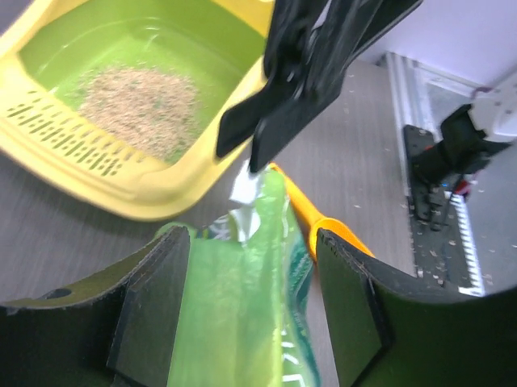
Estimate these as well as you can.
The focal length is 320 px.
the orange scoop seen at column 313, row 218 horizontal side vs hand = right
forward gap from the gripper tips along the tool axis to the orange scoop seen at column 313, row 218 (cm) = 16
